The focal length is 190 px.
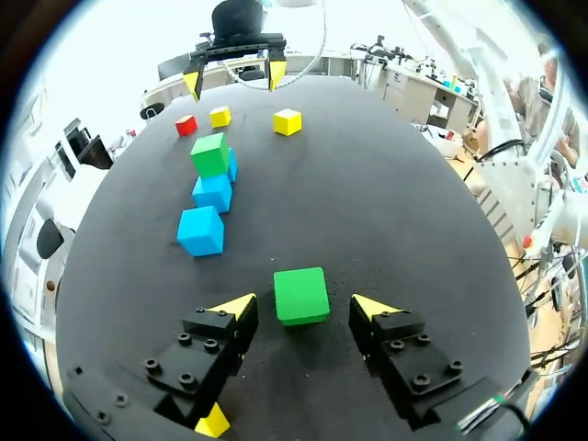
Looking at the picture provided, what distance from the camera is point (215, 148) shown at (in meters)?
0.15

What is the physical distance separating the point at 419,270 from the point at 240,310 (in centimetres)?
14.7

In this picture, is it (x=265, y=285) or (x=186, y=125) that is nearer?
(x=265, y=285)

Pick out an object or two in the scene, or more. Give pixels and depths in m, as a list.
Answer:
- lone yellow cube (287, 122): 0.250 m
- loose green cube (302, 294): 0.108 m
- red cube (186, 124): 0.281 m

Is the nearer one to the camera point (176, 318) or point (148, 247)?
point (176, 318)

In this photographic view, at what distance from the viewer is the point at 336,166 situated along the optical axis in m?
0.23

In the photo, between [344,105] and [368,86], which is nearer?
[344,105]

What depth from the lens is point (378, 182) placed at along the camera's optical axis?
0.21 m

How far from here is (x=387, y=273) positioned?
147 mm

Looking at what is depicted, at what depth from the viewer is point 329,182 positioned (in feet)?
0.69

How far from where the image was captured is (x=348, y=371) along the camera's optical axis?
0.338ft

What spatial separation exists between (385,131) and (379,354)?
0.34 meters

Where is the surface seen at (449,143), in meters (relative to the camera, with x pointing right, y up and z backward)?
(1.569, 0.864, -1.493)

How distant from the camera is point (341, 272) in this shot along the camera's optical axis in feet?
0.49

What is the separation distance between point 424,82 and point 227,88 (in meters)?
1.83

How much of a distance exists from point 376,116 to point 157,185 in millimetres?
415

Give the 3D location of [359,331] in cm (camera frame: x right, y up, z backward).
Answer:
(3.0, -5.6, -8.7)

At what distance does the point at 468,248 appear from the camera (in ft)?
0.51
